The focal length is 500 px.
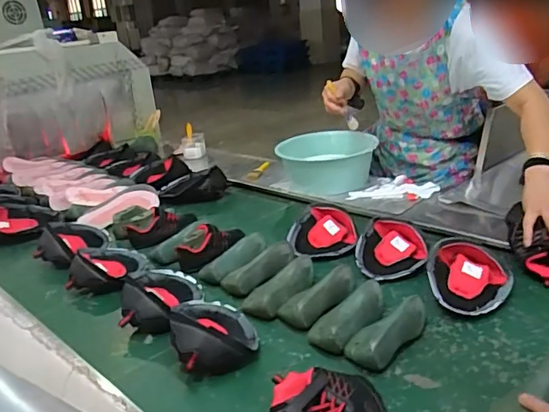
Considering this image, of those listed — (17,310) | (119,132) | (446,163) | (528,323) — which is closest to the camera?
(528,323)

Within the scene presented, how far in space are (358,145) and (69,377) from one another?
1.18 meters

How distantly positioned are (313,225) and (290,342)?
391 millimetres

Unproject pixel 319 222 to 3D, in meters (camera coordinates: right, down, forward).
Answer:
(0.110, 0.041, 1.223)

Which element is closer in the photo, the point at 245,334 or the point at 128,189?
the point at 245,334

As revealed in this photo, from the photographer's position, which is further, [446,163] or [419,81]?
[446,163]

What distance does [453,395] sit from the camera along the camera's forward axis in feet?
2.42

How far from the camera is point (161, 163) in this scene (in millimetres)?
1894

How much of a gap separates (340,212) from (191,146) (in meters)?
1.01

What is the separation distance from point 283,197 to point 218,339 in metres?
0.83

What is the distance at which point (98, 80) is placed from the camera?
2220 millimetres

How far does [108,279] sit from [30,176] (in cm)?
106.8

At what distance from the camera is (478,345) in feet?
2.73

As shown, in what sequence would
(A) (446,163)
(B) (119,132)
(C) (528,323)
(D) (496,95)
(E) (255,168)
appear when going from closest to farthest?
(C) (528,323)
(D) (496,95)
(A) (446,163)
(E) (255,168)
(B) (119,132)

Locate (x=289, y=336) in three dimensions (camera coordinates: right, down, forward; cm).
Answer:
(2.7, 23.4, 90.3)

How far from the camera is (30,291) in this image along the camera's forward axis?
47.25 inches

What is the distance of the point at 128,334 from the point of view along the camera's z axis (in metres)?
0.93

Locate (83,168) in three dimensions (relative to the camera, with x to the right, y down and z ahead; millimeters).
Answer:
(-710, -140, 1872)

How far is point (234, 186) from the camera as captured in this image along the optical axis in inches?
67.38

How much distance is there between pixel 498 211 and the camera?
4.256 ft

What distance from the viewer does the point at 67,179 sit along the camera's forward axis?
1.80m

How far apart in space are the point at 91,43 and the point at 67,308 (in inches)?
57.47
